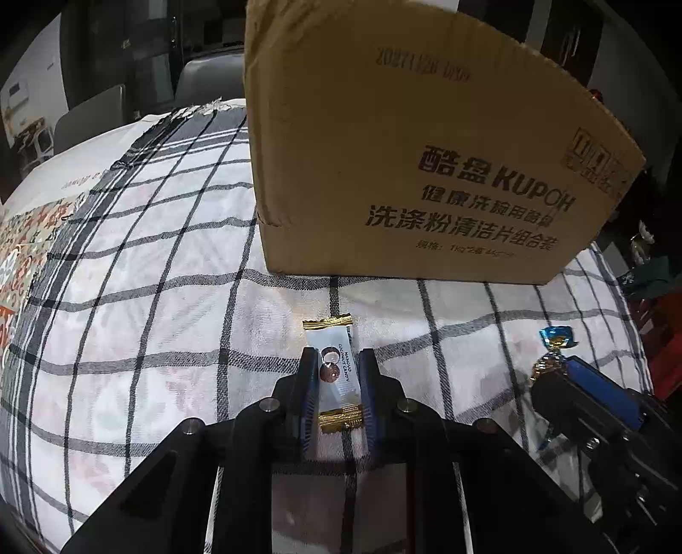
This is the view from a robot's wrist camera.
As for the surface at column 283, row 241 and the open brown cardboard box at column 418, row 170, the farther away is the surface at column 283, row 241.
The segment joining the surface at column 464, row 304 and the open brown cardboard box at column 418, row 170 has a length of 10 cm.
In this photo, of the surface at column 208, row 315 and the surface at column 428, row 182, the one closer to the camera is the surface at column 428, row 182.
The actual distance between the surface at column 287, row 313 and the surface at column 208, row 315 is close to 5 cm.
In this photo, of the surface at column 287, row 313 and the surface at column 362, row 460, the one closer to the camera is the surface at column 362, row 460.
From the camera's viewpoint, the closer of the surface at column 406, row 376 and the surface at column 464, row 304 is the surface at column 406, row 376.
